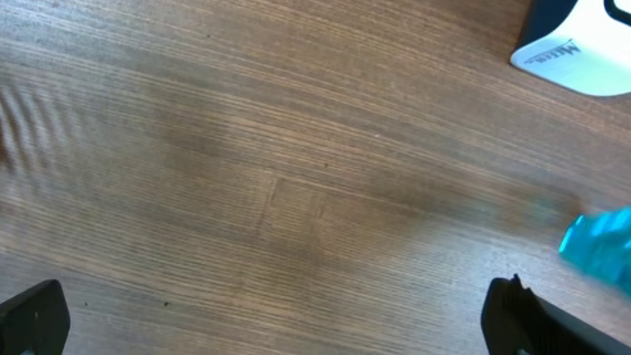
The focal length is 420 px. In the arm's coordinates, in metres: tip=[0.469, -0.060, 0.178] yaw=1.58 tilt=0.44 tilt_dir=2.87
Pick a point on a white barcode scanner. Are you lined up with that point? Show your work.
White barcode scanner: pixel (602, 44)
Where the gripper would land: (238, 197)
Error right in the image ≈ 0.214 m
Error up in the image ≈ 0.099 m
Image right, in the arm's axes = (cos(yaw), sin(yaw)) = (cos(1.58), sin(1.58)) = (-0.009, 1.000)
Image up, in the arm's axes = (-sin(yaw), cos(yaw)) = (-1.000, -0.009)
Move = error right * image right + error up * image up = 0.214 * (-0.009, 1.000) + 0.099 * (-1.000, -0.009) = (-0.101, 0.213) m
New position = tip + move = (0.469, -0.060) + (-0.101, 0.213) = (0.368, 0.153) m
Length of the move = sqrt((-0.101)^2 + 0.213^2) = 0.236 m
Lined up (within 0.02 m)? 0.236 >= 0.02, so no
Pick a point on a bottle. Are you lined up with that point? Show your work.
Bottle: pixel (616, 236)
Where the gripper would land: (238, 197)
Error right in the image ≈ 0.244 m
Error up in the image ≈ -0.020 m
Image right, in the arm's axes = (cos(yaw), sin(yaw)) = (cos(1.58), sin(1.58)) = (-0.009, 1.000)
Image up, in the arm's axes = (-sin(yaw), cos(yaw)) = (-1.000, -0.009)
Move = error right * image right + error up * image up = 0.244 * (-0.009, 1.000) + (-0.020) * (-1.000, -0.009) = (0.018, 0.244) m
New position = tip + move = (0.469, -0.060) + (0.018, 0.244) = (0.487, 0.184) m
Length of the move = sqrt(0.018^2 + 0.244^2) = 0.245 m
Lined up (within 0.02 m)? 0.245 >= 0.02, so no
